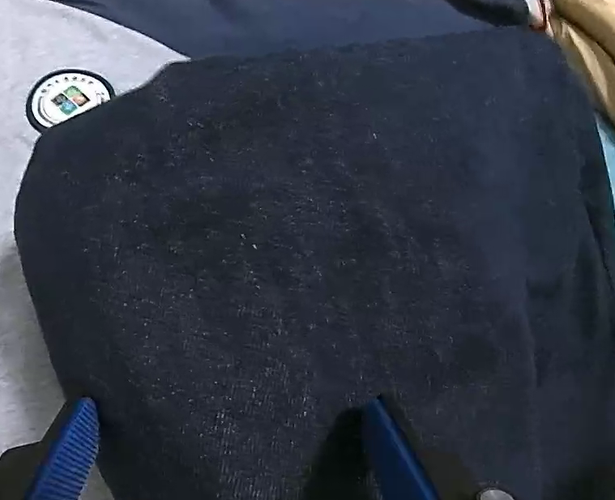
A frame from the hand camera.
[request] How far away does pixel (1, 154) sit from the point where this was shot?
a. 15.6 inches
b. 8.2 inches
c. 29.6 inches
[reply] b
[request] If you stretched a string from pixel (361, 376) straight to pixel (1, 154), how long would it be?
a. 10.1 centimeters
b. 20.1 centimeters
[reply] b
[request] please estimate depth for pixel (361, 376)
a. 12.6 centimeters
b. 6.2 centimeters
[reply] a
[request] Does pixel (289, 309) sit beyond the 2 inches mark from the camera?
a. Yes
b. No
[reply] a
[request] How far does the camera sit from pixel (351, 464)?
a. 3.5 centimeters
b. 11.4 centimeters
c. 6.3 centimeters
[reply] b
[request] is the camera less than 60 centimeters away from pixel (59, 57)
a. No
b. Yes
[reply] b
